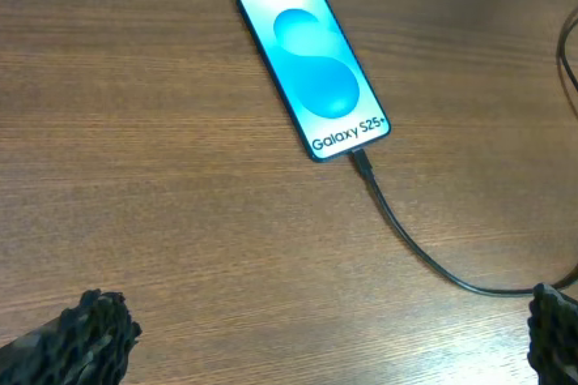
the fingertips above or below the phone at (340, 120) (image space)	below
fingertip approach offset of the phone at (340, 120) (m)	0.245
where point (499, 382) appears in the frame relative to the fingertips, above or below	below
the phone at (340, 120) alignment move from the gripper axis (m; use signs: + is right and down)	(0.005, 0.043)
